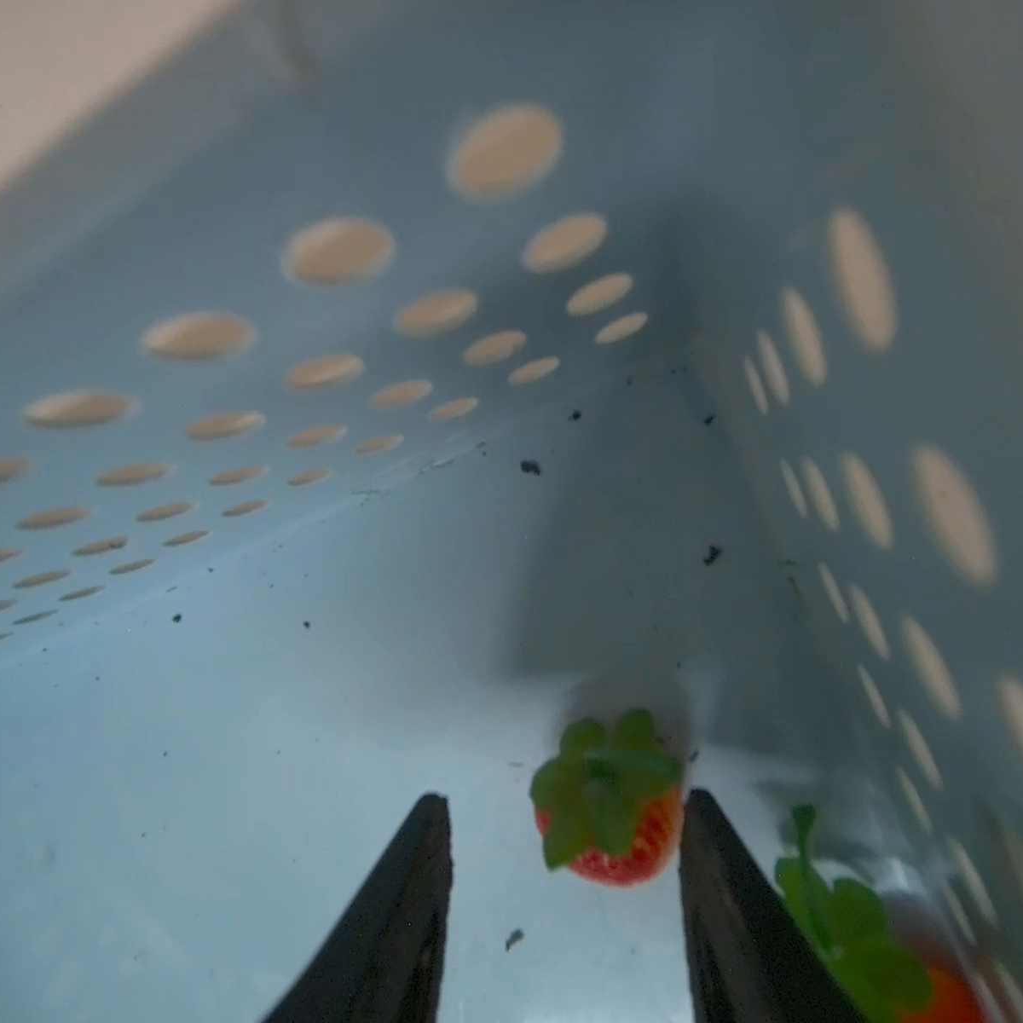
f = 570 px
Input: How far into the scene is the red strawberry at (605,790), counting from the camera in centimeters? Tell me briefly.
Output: Roughly 11.0cm.
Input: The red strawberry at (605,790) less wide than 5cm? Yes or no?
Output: Yes
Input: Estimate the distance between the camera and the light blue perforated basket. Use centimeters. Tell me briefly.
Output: The depth is 14.6cm.
